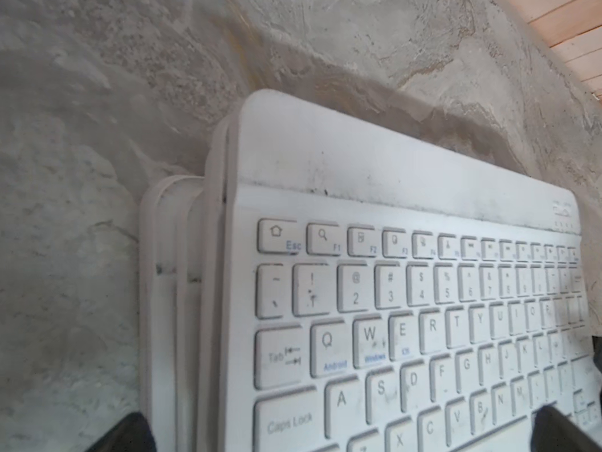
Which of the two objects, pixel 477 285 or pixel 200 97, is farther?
pixel 477 285

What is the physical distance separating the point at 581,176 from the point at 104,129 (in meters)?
0.475

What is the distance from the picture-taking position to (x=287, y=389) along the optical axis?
11.1cm

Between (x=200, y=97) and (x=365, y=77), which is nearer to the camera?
(x=200, y=97)

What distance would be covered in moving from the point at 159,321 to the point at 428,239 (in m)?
0.100

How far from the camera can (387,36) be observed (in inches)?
8.05

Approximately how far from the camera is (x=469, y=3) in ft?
0.853

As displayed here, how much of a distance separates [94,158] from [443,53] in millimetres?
212

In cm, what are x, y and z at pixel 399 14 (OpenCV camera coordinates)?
(5.8, -11.4, 21.1)

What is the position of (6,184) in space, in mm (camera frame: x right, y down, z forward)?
(-77, -11, 110)

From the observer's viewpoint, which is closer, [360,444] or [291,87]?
[360,444]

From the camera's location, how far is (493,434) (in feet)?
0.533

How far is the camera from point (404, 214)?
0.472 ft

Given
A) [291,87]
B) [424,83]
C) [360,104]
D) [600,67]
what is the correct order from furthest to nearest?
[600,67] > [424,83] > [360,104] > [291,87]

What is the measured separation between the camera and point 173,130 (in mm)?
135

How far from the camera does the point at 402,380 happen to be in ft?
0.446

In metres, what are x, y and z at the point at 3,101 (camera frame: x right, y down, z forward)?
(-0.078, -0.031, 0.110)

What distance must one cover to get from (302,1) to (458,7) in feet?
0.471

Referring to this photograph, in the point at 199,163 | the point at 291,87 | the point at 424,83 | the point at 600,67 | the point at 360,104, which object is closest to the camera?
the point at 199,163

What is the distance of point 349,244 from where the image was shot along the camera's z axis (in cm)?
12.7

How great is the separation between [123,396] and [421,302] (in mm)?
104

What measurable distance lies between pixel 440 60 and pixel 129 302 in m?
0.217

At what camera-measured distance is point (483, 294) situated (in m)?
0.169
